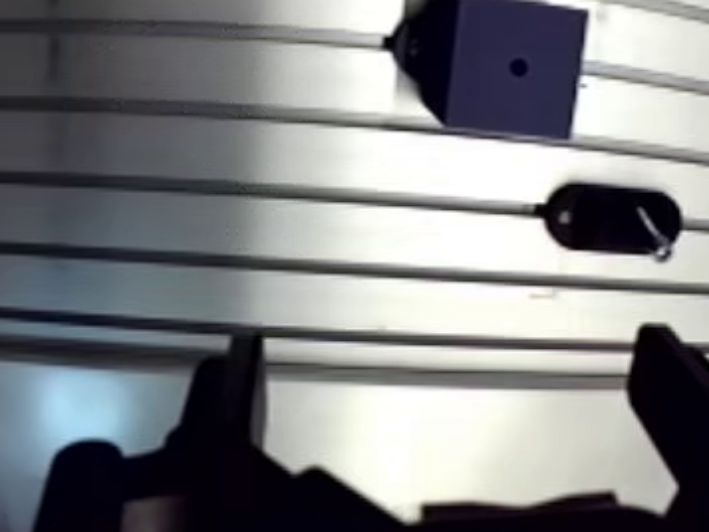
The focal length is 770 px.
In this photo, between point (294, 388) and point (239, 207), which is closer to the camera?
point (239, 207)

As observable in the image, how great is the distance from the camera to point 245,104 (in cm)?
46.2

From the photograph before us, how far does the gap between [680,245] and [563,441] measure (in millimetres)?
176

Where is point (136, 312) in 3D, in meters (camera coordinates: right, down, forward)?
(-0.149, 0.032, 0.506)

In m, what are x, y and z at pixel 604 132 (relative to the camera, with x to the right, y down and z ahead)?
(0.168, -0.089, 0.487)

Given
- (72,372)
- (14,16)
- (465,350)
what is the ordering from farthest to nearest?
(465,350), (72,372), (14,16)

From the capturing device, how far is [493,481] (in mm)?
578

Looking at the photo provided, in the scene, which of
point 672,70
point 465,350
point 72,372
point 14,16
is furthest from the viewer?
point 465,350

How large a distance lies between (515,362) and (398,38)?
0.248m

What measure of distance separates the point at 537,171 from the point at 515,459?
22.7 centimetres

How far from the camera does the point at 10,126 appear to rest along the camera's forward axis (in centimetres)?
45.0

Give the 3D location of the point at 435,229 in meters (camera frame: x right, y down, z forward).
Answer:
(0.054, -0.024, 0.503)

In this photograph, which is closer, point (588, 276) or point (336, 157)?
point (336, 157)

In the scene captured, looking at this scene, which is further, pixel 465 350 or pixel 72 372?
pixel 465 350

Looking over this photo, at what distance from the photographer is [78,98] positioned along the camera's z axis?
450 millimetres

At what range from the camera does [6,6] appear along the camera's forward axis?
0.421m

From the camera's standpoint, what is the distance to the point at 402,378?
0.538m

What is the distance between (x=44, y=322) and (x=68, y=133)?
0.452ft

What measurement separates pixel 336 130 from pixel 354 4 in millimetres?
79

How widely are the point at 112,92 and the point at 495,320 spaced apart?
0.990 feet

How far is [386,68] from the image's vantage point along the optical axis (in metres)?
0.460

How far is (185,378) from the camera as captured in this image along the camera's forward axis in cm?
51.2

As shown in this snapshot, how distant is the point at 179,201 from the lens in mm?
480
